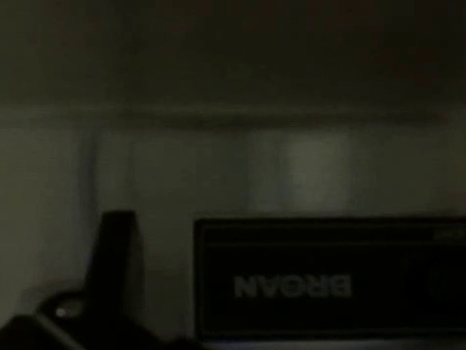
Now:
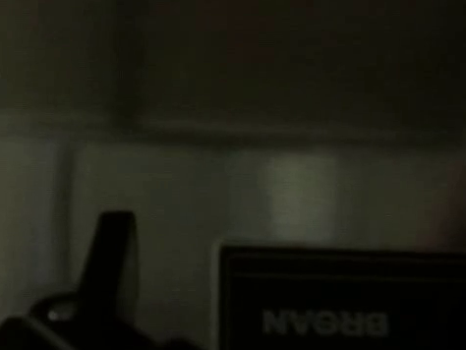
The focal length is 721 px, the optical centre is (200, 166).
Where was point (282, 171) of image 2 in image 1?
[252, 147]
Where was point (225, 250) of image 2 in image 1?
[199, 222]
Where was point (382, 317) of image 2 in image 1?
[346, 278]
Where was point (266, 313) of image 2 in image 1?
[237, 278]
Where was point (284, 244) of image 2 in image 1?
[254, 215]
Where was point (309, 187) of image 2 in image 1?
[277, 161]
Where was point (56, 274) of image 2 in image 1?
[45, 250]
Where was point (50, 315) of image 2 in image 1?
on the gripper
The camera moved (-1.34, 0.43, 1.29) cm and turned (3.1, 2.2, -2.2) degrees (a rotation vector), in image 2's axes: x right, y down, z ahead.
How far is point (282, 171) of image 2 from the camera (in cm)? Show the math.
In image 1: (252, 147)
Lens distortion: small
Corrected for the turn = (252, 147) rotated by (-3.1, -2.2, 2.2) degrees = (224, 187)
Parallax in x = 224 - 282 = -58 px
Pixels from centre = 224 - 200 = 24 px
Depth = (focal length · move right - pixels from centre · move ahead) / parallax = (721 · (-1.34) - 24 · 1.29) / (-58) = (-966.14 - 30.96) / (-58) = -997.1 / (-58) = 17.2 cm
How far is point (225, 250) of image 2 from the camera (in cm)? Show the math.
In image 1: (199, 222)
Lens distortion: small
Corrected for the turn = (199, 222) rotated by (-3.1, -2.2, 2.2) degrees = (168, 261)
Parallax in x = 168 - 225 = -57 px
Pixels from centre = 168 - 200 = -32 px
Depth = (focal length · move right - pixels from centre · move ahead) / parallax = (721 · (-1.34) - (-32) · 1.29) / (-57) = (-966.14 - (-41.28)) / (-57) = -924.86 / (-57) = 16.2 cm
